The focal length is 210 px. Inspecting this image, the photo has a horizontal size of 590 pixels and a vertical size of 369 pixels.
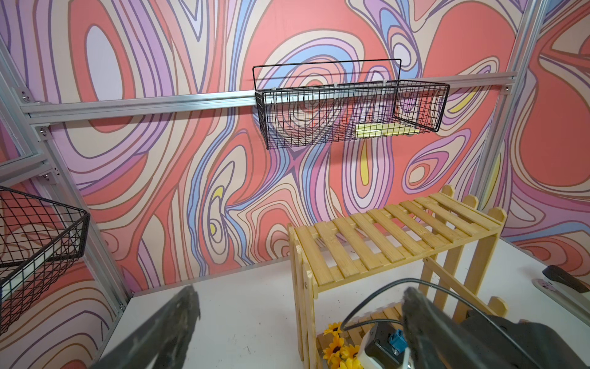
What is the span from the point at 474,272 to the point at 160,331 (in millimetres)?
439

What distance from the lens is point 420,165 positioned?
700 millimetres

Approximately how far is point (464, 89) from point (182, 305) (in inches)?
33.16

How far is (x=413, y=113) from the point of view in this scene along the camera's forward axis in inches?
24.17

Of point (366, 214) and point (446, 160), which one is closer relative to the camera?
point (366, 214)

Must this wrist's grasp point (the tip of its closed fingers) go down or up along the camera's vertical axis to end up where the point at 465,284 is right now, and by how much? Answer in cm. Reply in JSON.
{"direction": "down", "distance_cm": 11.7}

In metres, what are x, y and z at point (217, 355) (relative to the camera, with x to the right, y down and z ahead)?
(-0.163, 0.334, 0.423)

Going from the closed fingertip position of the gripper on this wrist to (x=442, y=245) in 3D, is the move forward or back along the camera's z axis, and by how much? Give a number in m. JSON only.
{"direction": "forward", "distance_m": 0.163}

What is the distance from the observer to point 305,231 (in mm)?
300

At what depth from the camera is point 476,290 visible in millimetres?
340

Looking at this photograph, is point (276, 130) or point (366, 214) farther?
point (276, 130)

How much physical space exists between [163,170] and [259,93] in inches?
12.49

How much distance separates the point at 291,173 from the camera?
23.44 inches

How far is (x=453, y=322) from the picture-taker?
7.3cm

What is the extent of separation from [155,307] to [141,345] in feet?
2.01

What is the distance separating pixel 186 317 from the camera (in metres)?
0.09

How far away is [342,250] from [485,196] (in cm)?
82.3

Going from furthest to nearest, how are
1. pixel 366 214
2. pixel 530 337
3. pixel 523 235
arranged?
1. pixel 523 235
2. pixel 366 214
3. pixel 530 337

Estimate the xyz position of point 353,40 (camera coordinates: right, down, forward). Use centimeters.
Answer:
(14.3, -32.7, 51.0)

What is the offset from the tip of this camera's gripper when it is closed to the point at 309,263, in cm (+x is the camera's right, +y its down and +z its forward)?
(1.6, 4.0, 14.8)

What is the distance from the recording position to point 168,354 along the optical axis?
0.267 ft

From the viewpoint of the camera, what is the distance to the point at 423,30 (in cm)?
54.3

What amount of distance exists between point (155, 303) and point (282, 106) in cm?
58.1

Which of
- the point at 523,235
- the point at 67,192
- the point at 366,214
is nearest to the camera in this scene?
the point at 366,214

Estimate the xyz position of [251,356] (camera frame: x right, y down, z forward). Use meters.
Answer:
(-0.090, 0.332, 0.416)

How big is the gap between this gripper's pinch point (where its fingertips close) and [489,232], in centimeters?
32.2
